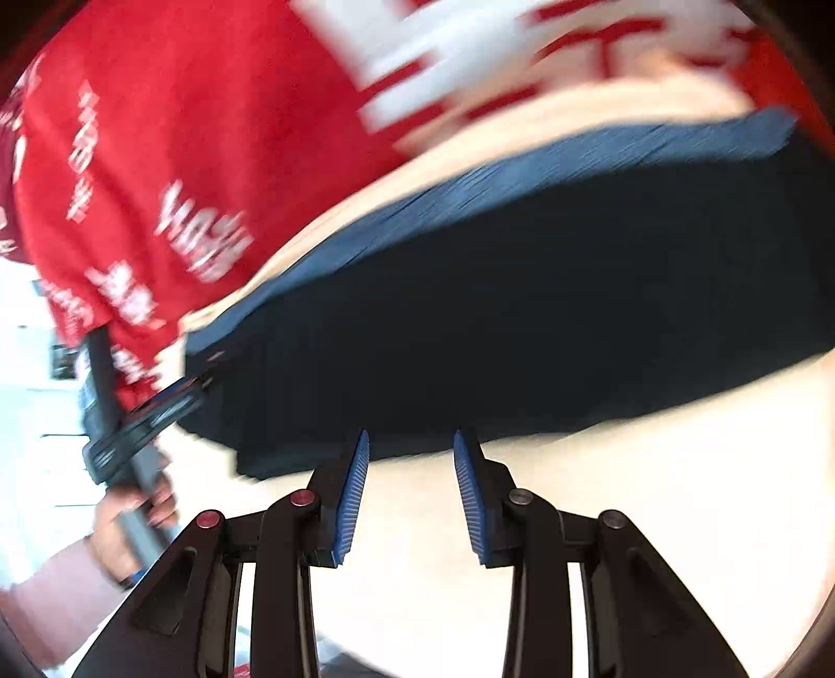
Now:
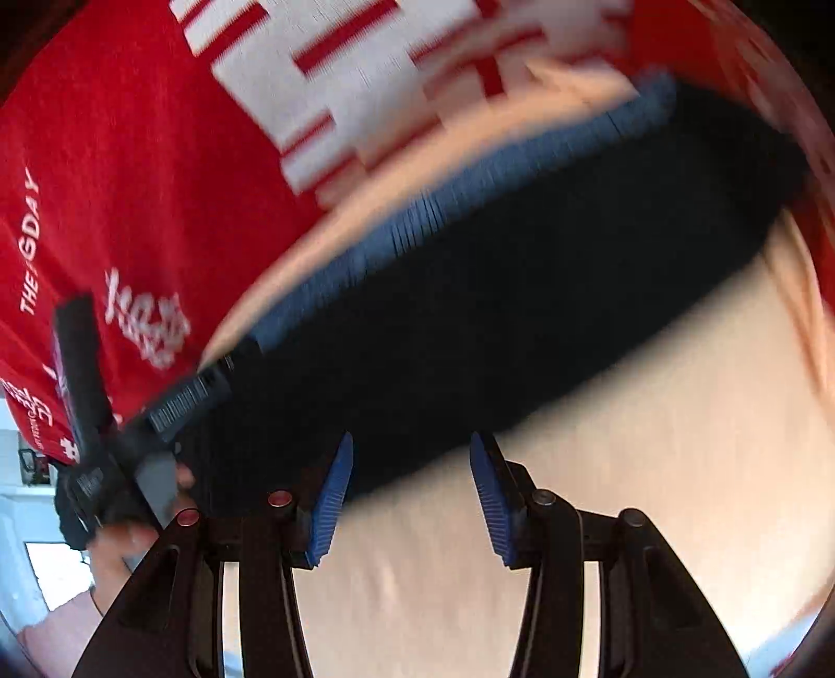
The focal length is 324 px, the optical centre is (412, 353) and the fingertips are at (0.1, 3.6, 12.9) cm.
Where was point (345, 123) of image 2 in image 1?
[435, 75]
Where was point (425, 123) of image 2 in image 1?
[521, 91]
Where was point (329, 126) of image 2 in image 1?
[416, 75]
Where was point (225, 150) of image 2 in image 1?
[302, 81]
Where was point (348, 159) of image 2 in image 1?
[432, 112]
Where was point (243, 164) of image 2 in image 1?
[320, 98]
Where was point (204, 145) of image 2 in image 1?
[280, 73]
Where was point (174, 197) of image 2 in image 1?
[243, 122]
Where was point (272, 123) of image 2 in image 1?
[354, 62]
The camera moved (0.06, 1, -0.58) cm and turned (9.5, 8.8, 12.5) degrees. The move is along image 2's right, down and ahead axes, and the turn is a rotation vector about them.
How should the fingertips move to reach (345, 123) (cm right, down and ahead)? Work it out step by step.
In image 1: (435, 75)
Lens distortion: too large to triangulate
Estimated depth ≈ 16.9 cm
Right of the camera ≈ -4.4 cm
Down from the camera ≈ -15.0 cm
Offset = (right, down, depth) - fingertips = (-4.4, -15.0, 16.9) - (0.1, 3.6, 12.9) = (-4.5, -18.6, 4.0) cm
Would the fingertips close on that exact spot? no
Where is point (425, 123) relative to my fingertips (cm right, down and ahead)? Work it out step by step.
In image 1: (521, 91)
Lens distortion: too large to triangulate
Estimated depth ≈ 18.3 cm
Right of the camera ≈ 0.9 cm
Down from the camera ≈ -15.9 cm
Offset = (right, down, depth) - fingertips = (0.9, -15.9, 18.3) - (0.1, 3.6, 12.9) = (0.8, -19.5, 5.4) cm
Would the fingertips close on that exact spot? no
